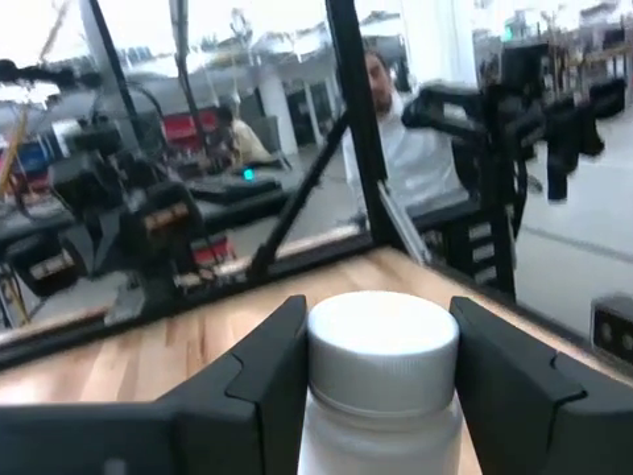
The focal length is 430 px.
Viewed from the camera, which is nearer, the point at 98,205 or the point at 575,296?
the point at 98,205

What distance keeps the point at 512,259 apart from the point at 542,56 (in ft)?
1.14

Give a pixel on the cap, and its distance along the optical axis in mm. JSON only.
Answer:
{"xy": [384, 356], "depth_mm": 82}

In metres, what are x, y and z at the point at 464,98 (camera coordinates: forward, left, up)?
(0.732, -0.259, 0.243)

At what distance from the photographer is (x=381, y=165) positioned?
0.62 meters

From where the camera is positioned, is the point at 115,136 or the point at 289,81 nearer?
the point at 115,136

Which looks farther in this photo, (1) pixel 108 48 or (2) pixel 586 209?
(2) pixel 586 209

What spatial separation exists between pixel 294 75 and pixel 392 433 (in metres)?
3.87

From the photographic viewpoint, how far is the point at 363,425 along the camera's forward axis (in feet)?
0.28

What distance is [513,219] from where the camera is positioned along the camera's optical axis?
76.1 centimetres

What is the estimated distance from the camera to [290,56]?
3.65 m

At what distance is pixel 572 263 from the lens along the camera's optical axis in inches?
79.71

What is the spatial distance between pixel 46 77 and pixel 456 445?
109.7 cm

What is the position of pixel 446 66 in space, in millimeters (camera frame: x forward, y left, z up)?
(3179, -985, 1291)

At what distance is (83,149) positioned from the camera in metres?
0.44

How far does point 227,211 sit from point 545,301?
1.48 metres

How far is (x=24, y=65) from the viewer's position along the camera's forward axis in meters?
0.90

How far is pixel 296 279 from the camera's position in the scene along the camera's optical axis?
2.055ft
